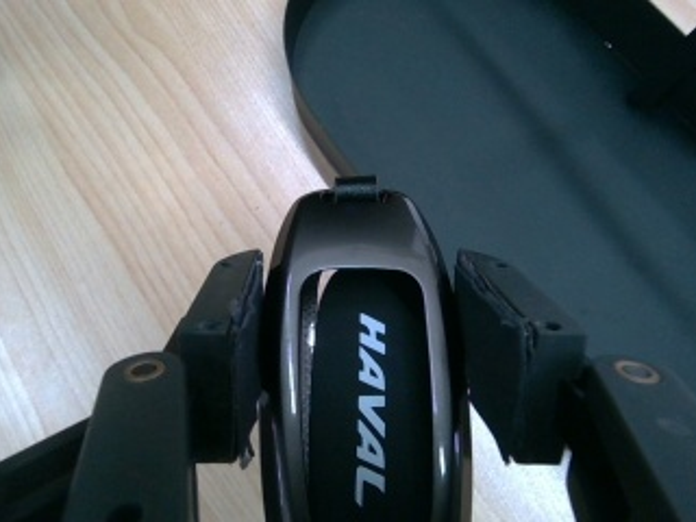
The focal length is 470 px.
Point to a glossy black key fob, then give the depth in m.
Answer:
(364, 359), 0.081 m

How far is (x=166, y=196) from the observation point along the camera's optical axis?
0.742 feet

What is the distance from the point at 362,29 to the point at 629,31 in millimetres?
128

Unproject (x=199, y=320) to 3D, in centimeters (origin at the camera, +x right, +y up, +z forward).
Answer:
(-2.2, -0.9, 6.9)

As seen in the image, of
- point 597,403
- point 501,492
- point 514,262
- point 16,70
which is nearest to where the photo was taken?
point 597,403

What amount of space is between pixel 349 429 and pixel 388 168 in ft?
0.555

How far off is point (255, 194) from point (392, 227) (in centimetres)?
14.7

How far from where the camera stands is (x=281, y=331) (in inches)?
3.24

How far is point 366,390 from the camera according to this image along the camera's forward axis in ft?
0.262

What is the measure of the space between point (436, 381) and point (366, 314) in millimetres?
16

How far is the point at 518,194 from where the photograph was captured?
0.747 ft

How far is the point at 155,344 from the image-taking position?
0.210m

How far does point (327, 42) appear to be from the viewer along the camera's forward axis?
0.246 m

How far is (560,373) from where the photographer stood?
0.069m

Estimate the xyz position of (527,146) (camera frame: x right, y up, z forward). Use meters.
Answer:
(0.086, 0.055, 0.233)

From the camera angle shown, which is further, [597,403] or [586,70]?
[586,70]

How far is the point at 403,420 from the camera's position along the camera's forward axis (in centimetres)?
7.9
